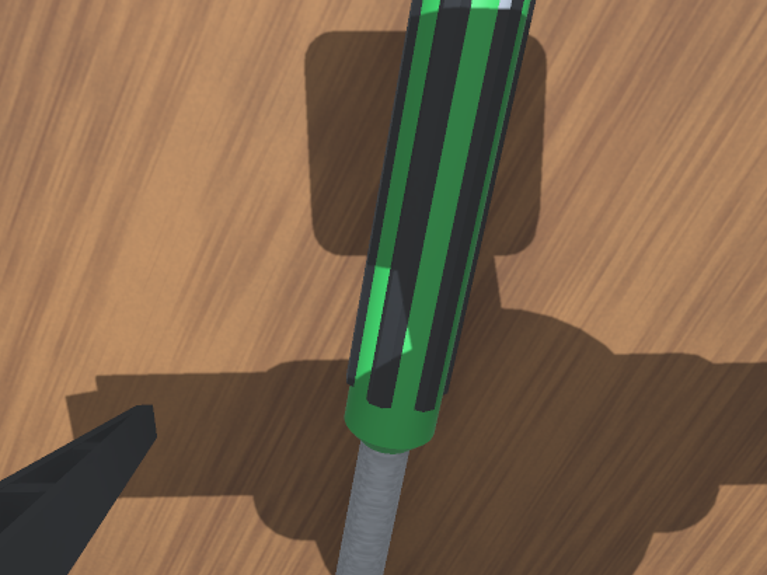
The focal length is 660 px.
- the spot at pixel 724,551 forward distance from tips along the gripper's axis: 2 cm
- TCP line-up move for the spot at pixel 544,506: right: 1 cm, down: 3 cm
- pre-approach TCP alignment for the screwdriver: left: 1 cm, up: 3 cm
